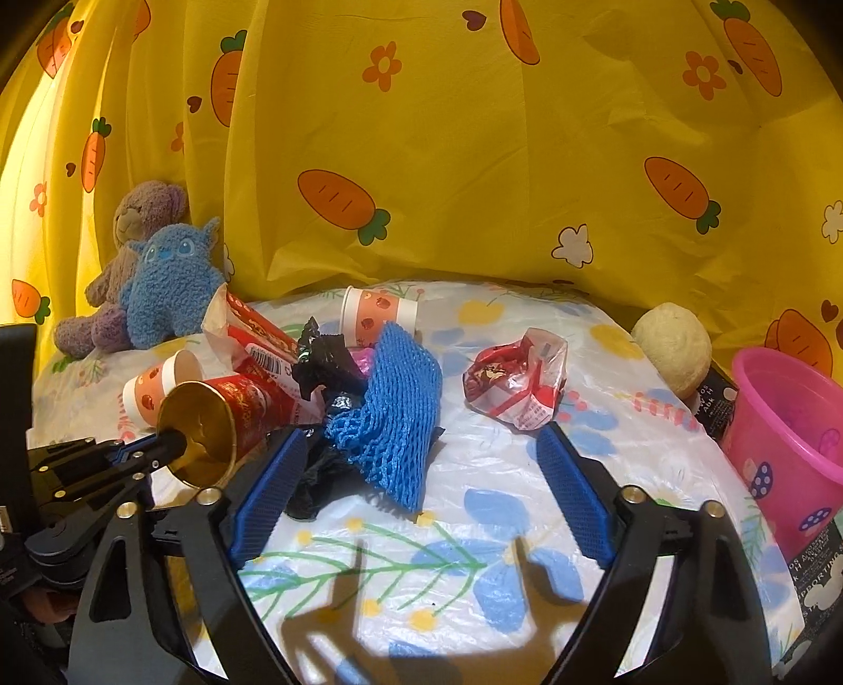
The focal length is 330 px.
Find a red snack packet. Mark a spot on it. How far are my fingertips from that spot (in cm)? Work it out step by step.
Where the fingertips would meet: pixel (421, 434), depth ≈ 12.9 cm
Red snack packet: pixel (513, 383), depth ≈ 24.2 cm
Ahead = object depth - fingertip depth = 24.2 - 12.9 = 11.3 cm
Right of the fingertips ≈ 7.2 cm
Down from the fingertips ≈ -0.7 cm
Total distance = sqrt(ahead^2 + right^2 + down^2) = sqrt(11.3^2 + 7.2^2 + (-0.7)^2) = 13.4 cm
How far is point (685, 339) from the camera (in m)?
0.33
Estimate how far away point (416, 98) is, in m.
0.34
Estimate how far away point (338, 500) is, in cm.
19.6
